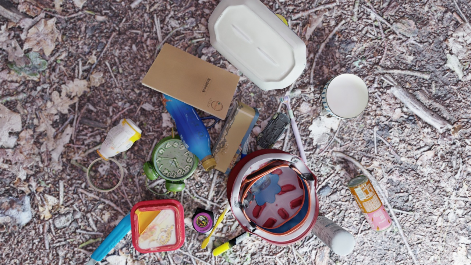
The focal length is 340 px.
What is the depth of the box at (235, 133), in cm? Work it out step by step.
Edges: (248, 105), (216, 169)
Actual size ≈ 17.2 cm
Size in the image = √((248 - 216)² + (169 - 105)²) = 72 px
Distance = focal length · actual size / size in the image = 340 · 17.2 / 72 = 81.2 cm
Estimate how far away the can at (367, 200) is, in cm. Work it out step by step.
Edges: (355, 177), (384, 230)
Actual size ≈ 16.0 cm
Size in the image = √((384 - 355)² + (230 - 177)²) = 60 px
Distance = focal length · actual size / size in the image = 340 · 16.0 / 60 = 90.7 cm
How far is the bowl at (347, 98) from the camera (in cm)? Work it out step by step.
Edges: (321, 95), (368, 95)
Actual size ≈ 12.3 cm
Size in the image = 368 - 321 = 47 px
Distance = focal length · actual size / size in the image = 340 · 12.3 / 47 = 89.0 cm
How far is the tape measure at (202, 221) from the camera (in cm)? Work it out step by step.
Edges: (202, 208), (202, 233)
Actual size ≈ 6.2 cm
Size in the image = 233 - 208 = 25 px
Distance = focal length · actual size / size in the image = 340 · 6.2 / 25 = 84.3 cm
